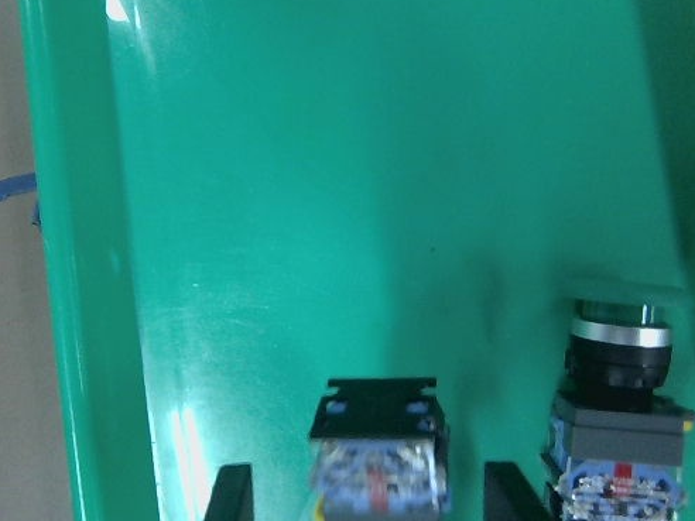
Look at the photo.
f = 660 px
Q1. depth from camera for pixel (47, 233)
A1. 222mm

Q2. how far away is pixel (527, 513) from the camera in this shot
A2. 130mm

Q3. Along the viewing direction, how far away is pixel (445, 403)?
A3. 233mm

